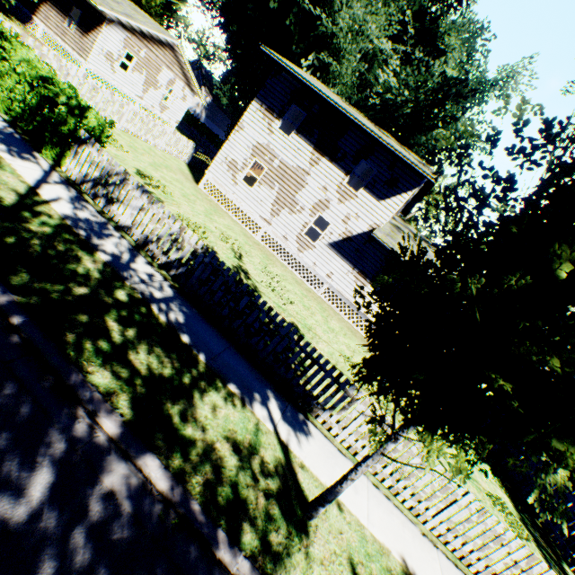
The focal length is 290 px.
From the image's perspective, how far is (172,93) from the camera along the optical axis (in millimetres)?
62125

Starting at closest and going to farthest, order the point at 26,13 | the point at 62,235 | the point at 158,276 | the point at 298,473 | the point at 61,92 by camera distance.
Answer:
the point at 298,473
the point at 62,235
the point at 158,276
the point at 61,92
the point at 26,13

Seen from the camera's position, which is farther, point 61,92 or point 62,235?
point 61,92

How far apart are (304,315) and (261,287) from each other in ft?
7.25

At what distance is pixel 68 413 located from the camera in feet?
11.0

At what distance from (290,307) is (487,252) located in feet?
29.1

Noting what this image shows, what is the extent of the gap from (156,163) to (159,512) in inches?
656

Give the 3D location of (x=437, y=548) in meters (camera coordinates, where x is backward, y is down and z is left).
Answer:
(-5.77, 5.24, -3.02)

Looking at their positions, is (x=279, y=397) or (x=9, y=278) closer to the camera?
(x=9, y=278)

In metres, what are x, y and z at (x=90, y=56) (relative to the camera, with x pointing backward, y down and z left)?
(-20.30, -16.33, 13.92)

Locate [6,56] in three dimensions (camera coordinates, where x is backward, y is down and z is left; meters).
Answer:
(-7.52, -6.05, 7.34)

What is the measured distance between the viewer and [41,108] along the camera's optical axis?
7418 millimetres

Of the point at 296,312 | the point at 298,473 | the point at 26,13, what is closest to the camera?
the point at 298,473

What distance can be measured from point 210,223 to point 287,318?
631 cm

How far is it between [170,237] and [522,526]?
48.0 ft

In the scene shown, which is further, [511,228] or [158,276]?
[158,276]

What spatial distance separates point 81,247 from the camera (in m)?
5.68

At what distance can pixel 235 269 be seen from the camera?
35.9ft

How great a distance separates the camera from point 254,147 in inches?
658

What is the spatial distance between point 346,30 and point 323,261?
67.6 ft

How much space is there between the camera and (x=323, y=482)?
16.7 ft

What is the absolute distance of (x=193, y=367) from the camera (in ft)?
16.9

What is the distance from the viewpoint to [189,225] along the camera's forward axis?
1123cm
